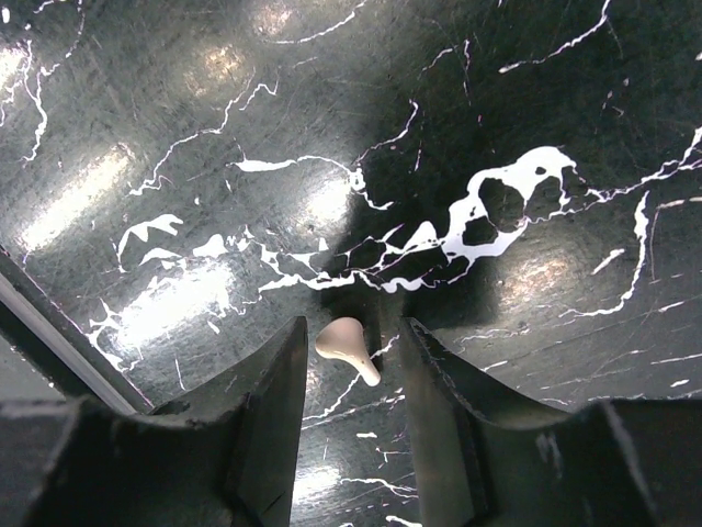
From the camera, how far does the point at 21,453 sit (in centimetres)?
3.2

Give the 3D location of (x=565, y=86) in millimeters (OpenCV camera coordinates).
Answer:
(53, -46, 108)

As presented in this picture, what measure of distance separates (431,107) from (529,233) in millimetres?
47

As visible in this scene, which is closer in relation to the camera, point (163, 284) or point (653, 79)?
point (653, 79)

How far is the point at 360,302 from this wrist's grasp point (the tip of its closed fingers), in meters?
0.008

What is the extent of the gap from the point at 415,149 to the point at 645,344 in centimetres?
9.6

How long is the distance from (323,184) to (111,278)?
0.331 feet

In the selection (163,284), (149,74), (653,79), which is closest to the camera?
(653,79)

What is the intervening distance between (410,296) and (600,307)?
5.9 cm

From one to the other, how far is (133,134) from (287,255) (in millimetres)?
65

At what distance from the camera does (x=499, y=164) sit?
12.0cm

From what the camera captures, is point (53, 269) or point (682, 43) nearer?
point (682, 43)

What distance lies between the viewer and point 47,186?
15.9cm

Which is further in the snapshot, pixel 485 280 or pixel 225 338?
pixel 225 338

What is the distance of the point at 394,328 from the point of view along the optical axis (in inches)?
6.05

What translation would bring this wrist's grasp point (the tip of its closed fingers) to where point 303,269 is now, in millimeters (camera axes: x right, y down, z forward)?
(-16, -19, 1)

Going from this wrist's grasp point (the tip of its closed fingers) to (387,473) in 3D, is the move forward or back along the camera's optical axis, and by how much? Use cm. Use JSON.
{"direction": "forward", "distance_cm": 4.0}

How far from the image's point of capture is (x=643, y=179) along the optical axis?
0.374 ft

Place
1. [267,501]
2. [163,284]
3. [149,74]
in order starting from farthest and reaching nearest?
1. [163,284]
2. [149,74]
3. [267,501]

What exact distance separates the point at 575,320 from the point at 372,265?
67 millimetres

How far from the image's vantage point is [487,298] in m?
0.140

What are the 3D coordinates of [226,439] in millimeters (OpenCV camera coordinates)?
(-18, 23, 58)

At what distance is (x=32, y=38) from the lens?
13.4cm

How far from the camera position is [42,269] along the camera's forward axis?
179 mm

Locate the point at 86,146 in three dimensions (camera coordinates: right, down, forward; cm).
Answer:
(-9.3, -4.2, 14.7)

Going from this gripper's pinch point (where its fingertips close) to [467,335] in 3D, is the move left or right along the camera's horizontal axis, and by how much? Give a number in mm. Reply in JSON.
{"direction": "right", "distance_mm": 41}

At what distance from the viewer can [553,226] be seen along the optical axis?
125 mm
